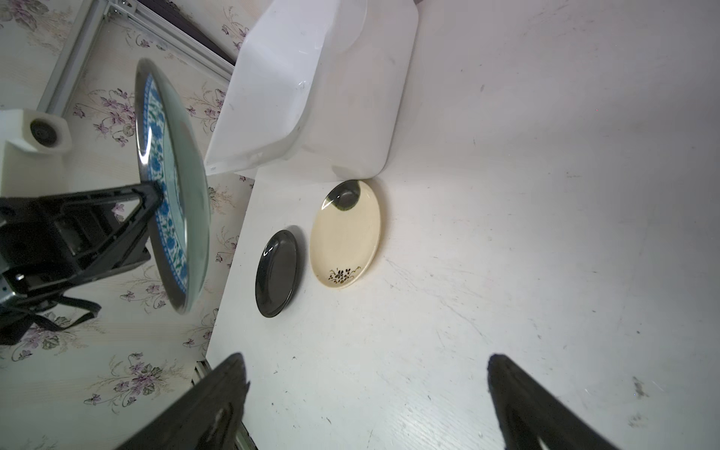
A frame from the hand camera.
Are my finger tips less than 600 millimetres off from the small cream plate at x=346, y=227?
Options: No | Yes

Yes

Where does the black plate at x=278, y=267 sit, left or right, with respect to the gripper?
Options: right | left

left

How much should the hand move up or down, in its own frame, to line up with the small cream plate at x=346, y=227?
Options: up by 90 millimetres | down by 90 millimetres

down by 90 millimetres

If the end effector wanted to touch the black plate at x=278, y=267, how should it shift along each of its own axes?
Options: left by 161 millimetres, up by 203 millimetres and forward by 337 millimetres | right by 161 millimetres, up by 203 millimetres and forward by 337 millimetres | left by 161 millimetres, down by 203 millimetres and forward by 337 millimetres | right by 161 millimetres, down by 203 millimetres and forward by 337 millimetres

left by 161 millimetres, down by 203 millimetres and forward by 337 millimetres

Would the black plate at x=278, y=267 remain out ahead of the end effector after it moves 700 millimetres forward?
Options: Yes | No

No

